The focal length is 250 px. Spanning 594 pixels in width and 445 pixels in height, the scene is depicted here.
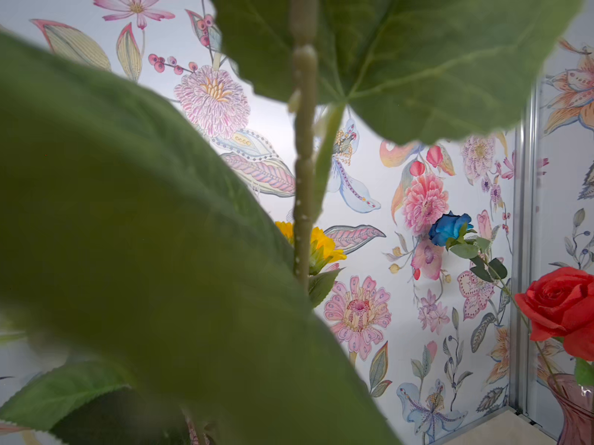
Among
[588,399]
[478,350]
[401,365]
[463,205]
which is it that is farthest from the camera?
[478,350]

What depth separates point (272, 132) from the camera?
393 mm

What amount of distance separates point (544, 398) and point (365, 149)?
28.73 inches

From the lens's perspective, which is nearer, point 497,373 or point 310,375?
point 310,375

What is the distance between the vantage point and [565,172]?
0.560m

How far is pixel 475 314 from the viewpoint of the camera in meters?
0.594

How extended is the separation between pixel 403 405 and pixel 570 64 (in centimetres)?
79.2

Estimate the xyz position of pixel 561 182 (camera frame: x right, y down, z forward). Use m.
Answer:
(0.612, -0.088, 0.567)

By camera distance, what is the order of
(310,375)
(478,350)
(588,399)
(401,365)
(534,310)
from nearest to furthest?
1. (310,375)
2. (534,310)
3. (588,399)
4. (401,365)
5. (478,350)

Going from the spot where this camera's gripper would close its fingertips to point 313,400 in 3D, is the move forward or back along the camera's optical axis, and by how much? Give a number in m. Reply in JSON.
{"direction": "back", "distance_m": 0.029}

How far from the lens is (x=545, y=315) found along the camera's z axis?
0.282 metres

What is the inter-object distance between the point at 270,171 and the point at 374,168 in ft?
0.668

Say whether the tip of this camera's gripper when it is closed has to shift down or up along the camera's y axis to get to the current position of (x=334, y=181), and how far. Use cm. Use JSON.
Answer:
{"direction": "up", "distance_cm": 11.7}

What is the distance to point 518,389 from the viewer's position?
64.0cm

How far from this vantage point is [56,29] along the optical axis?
0.293 m

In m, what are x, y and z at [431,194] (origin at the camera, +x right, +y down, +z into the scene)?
(0.287, -0.056, 0.525)

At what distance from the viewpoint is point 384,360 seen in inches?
19.50

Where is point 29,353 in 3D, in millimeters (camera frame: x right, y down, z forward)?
(-311, 143, 297)

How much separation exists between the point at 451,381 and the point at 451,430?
0.352 feet

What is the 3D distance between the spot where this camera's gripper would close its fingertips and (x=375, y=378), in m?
0.481

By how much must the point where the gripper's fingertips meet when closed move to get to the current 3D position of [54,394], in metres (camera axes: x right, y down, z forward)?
(-0.141, 0.045, 0.051)

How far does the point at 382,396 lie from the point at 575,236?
0.543 meters

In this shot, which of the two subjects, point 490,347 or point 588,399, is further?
point 490,347

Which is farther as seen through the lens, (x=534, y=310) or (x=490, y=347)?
(x=490, y=347)

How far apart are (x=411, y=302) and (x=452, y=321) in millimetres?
139

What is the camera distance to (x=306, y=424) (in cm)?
6.4

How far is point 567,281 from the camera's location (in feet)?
0.920
